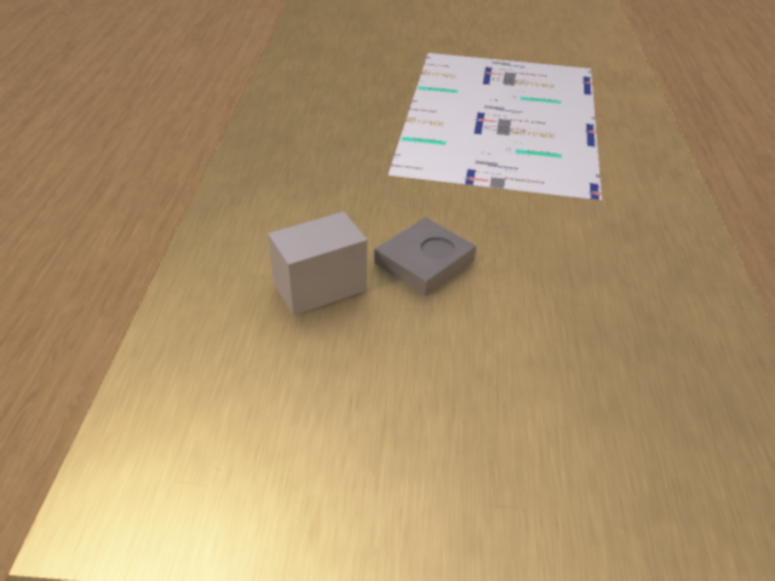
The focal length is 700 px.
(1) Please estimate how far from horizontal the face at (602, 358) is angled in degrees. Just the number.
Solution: 0
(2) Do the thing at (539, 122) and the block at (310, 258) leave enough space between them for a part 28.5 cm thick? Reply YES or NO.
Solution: NO
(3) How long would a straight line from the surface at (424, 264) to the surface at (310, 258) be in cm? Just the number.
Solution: 10.2
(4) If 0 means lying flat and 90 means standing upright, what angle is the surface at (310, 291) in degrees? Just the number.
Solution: 90
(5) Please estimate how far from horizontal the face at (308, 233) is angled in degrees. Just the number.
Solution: 0
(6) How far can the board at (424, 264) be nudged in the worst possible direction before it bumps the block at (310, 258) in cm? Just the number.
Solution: 2.1
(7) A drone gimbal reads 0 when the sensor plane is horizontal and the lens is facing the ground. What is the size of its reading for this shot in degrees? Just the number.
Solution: 48
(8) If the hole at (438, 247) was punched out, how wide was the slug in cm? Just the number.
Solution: 2.9
